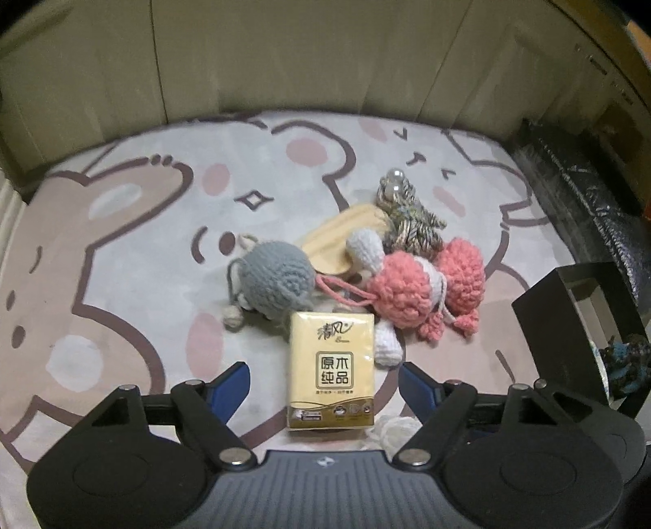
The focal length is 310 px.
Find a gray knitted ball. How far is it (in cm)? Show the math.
Location: (276, 274)
Edges: (277, 241), (277, 321)
Size in pixels = 321 - 241 = 80 px
Physical size: about 5.2 cm
Distance from the camera = focal length * physical size / size in pixels = 310 * 5.2 / 80 = 20.1 cm
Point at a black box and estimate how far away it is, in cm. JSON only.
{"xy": [577, 320], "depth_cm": 20.9}
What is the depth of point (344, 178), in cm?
31.8
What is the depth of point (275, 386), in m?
0.201
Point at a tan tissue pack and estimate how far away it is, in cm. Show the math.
Location: (330, 364)
Edges: (330, 428), (332, 313)
Size in pixels = sqrt((332 - 330)^2 + (428 - 313)^2) = 115 px
Physical size: about 7.2 cm
Distance from the camera = focal length * physical size / size in pixels = 310 * 7.2 / 115 = 19.4 cm
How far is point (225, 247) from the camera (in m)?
0.239
